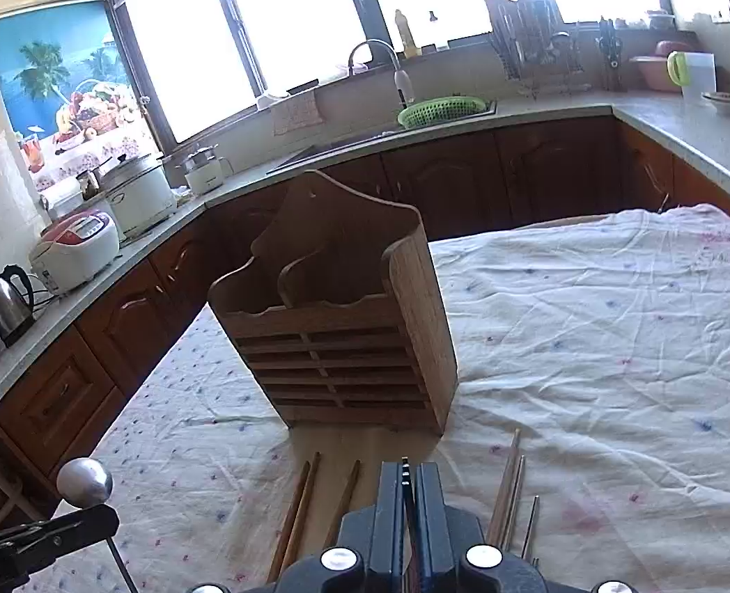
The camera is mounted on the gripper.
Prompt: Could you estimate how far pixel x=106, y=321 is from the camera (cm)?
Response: 109.1 centimeters

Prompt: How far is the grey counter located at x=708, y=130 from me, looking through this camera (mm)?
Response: 594 millimeters

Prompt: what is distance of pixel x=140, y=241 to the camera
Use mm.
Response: 1381 millimeters

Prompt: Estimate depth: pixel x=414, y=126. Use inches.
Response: 52.2 inches

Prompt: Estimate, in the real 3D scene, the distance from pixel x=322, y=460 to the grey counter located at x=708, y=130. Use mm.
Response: 885 millimeters

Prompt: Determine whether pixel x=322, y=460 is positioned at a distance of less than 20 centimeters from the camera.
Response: No

